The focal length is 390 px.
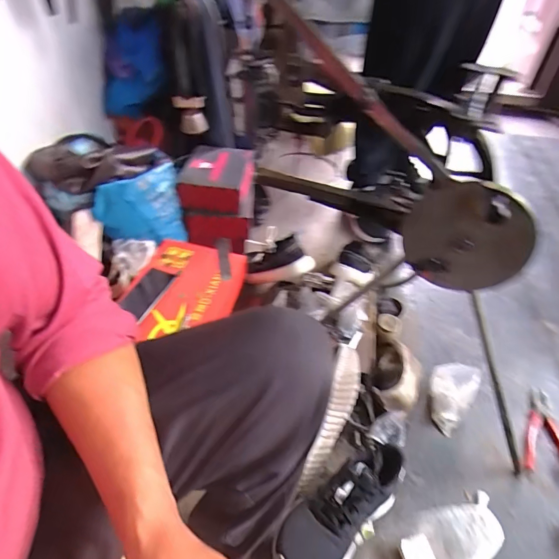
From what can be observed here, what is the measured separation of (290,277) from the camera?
0.900 m

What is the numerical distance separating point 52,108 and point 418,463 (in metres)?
1.052

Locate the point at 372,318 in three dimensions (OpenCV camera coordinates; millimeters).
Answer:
(212, 89, 876)

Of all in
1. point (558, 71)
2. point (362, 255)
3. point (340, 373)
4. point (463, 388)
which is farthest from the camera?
point (558, 71)

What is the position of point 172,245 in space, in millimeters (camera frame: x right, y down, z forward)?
(-257, -82, 928)

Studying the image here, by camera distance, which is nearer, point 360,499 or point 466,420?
point 360,499

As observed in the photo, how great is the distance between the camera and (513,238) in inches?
18.58

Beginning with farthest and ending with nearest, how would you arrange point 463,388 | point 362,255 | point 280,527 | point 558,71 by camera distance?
point 558,71 > point 362,255 > point 463,388 > point 280,527

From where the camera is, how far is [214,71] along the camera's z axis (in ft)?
2.780

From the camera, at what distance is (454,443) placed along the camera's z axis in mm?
756

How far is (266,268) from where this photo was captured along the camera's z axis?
0.953 m

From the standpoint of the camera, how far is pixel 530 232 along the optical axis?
17.97 inches

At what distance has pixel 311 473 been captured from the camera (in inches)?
25.86

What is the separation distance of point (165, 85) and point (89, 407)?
3.152 feet

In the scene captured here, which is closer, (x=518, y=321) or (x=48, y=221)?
(x=48, y=221)

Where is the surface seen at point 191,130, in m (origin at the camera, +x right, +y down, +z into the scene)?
(-0.248, -0.417, 1.082)

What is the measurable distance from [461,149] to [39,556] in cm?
60.5

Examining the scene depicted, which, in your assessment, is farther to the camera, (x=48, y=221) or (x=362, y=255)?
(x=362, y=255)

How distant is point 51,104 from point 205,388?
0.809 meters

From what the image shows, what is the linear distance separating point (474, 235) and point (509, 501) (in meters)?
0.510

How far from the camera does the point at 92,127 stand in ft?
3.121

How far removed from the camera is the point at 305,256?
893mm

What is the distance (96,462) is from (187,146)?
993 mm
